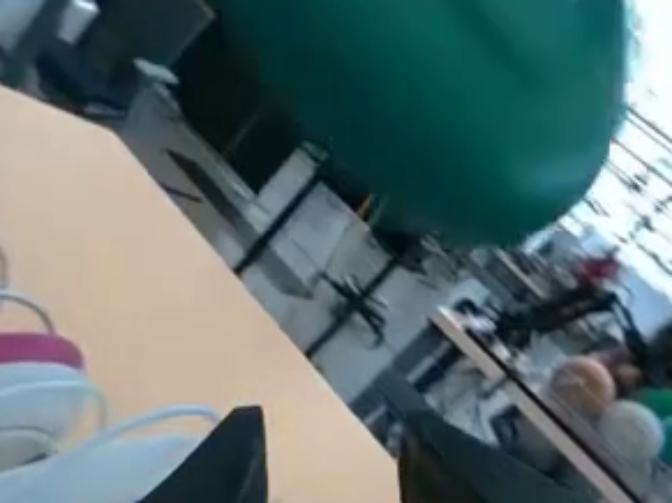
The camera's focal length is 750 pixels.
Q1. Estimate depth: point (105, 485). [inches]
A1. 13.9in

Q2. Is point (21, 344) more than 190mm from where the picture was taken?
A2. Yes

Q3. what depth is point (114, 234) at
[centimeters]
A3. 120.4cm

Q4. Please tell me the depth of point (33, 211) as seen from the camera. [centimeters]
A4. 104.6cm

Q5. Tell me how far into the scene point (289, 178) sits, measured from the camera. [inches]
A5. 201.4in

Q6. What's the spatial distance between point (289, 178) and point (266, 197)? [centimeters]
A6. 19.9cm

